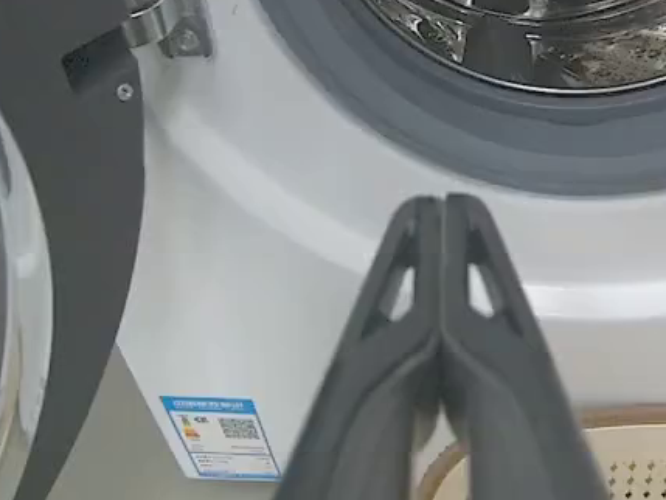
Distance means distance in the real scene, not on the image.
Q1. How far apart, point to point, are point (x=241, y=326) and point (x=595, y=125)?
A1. about 253 mm

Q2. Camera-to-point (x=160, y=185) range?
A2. about 430 mm

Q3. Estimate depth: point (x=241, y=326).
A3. about 504 mm

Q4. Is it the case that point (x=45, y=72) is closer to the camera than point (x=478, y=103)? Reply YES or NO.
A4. YES

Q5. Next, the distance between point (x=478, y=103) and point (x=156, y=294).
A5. about 230 mm

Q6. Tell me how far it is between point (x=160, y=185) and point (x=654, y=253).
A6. about 279 mm

